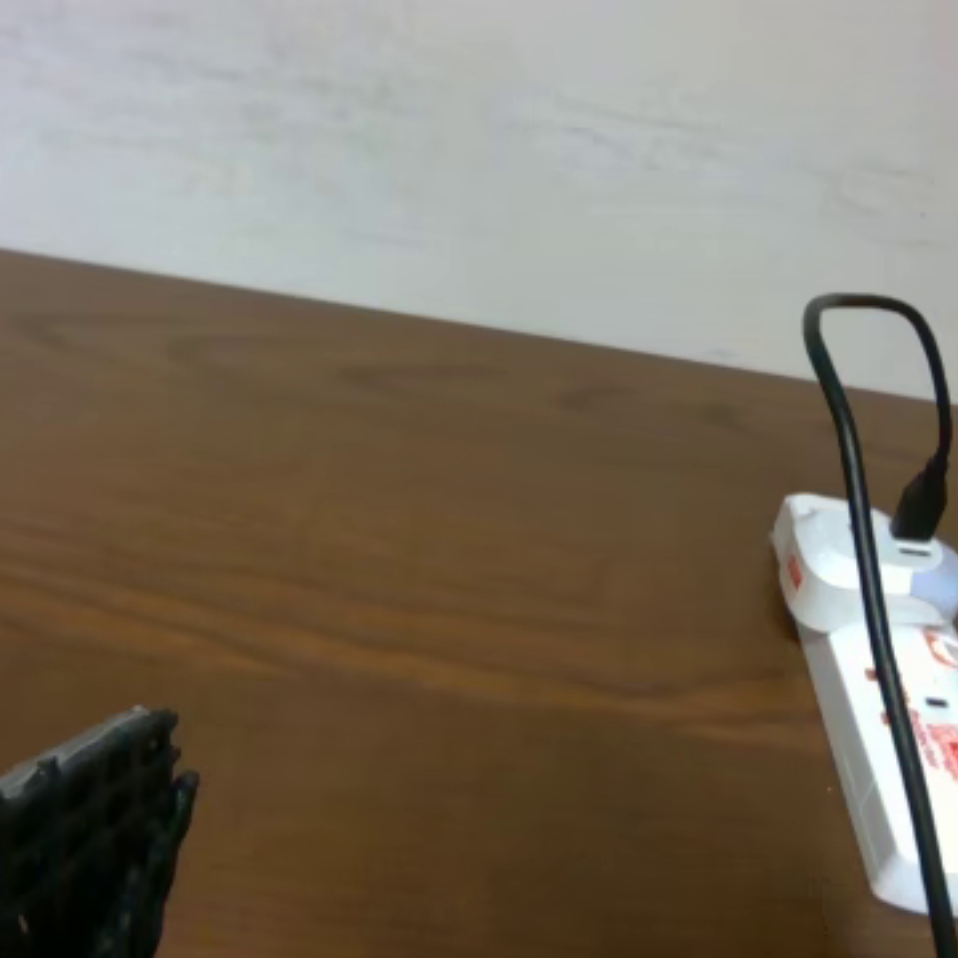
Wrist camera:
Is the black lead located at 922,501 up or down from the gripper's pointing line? down
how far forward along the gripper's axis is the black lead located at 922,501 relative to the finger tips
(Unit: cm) approximately 24.3cm
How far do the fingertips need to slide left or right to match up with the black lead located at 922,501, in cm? 13.5cm right
